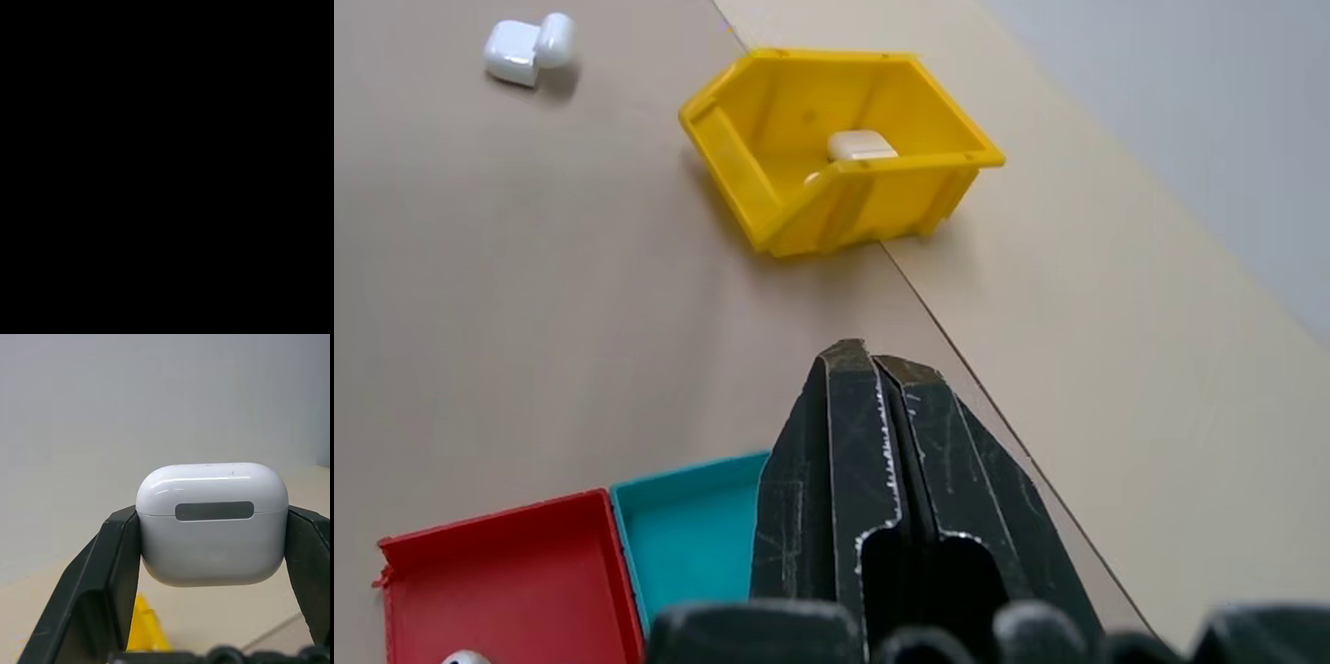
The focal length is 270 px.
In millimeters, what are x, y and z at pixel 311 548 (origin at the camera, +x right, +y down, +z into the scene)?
(40, 14, 71)

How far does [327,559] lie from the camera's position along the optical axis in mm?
63

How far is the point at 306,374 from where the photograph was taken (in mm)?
726

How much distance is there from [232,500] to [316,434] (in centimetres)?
81.2

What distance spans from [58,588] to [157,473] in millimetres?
44

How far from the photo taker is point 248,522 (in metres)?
0.082

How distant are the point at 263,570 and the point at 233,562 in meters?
0.010

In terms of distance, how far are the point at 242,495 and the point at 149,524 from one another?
31mm

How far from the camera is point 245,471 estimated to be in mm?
85

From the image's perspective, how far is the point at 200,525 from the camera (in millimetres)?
84

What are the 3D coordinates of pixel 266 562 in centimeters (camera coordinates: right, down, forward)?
(3.3, 2.1, 8.5)

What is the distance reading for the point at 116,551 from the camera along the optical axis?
0.067 metres

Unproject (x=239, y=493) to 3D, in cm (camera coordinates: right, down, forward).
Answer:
(2.3, -0.2, 8.2)

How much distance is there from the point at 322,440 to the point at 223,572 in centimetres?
82.7

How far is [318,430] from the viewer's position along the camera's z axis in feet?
2.464

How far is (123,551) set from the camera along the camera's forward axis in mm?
70

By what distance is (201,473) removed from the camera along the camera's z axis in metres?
0.086

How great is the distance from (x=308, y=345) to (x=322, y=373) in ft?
0.279
